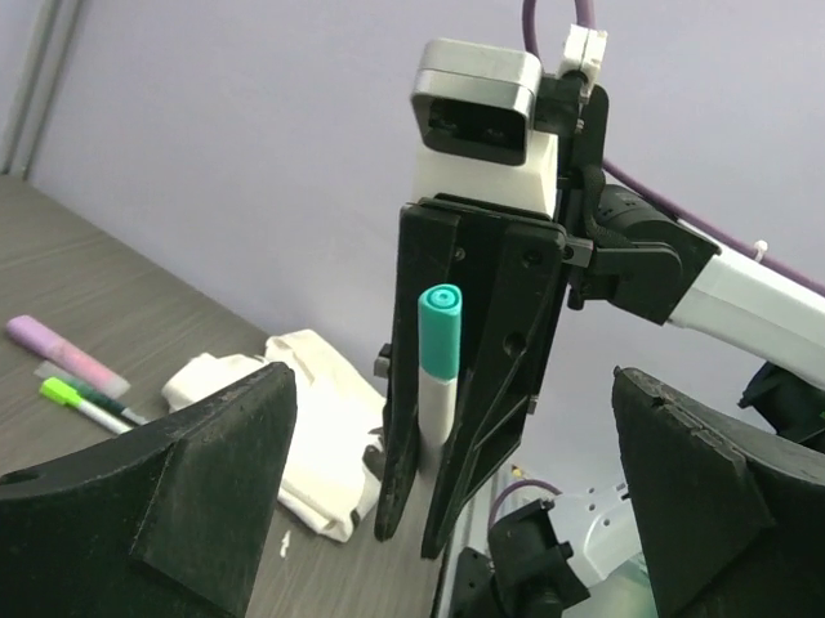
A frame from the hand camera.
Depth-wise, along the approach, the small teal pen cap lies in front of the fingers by 2 centimeters.
